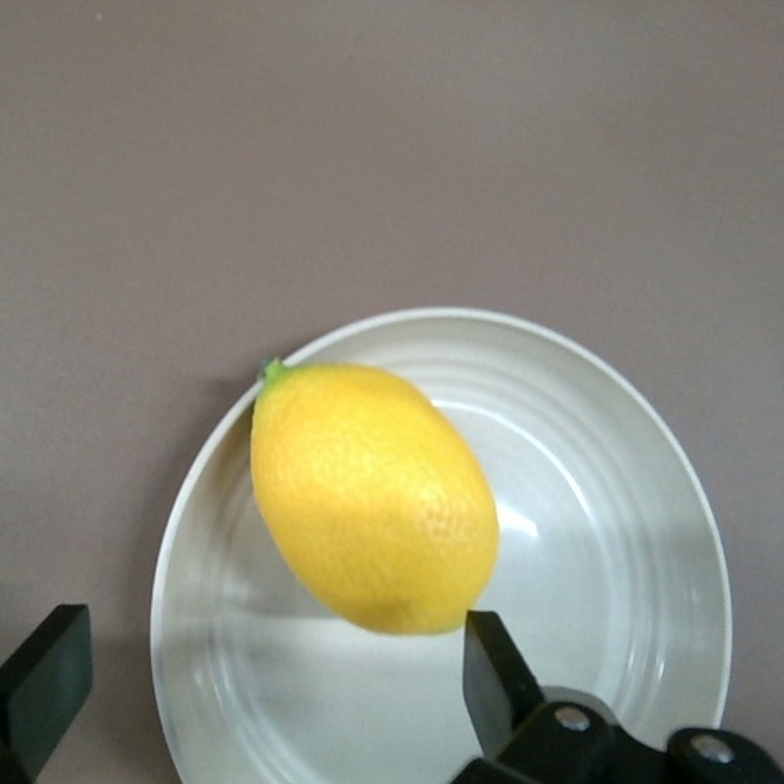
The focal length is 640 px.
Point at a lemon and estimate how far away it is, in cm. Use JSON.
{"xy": [371, 497], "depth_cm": 15.3}
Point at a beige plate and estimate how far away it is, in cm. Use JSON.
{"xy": [609, 655], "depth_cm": 21.8}
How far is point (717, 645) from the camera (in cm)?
20.9
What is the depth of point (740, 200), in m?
0.277
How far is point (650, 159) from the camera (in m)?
0.270
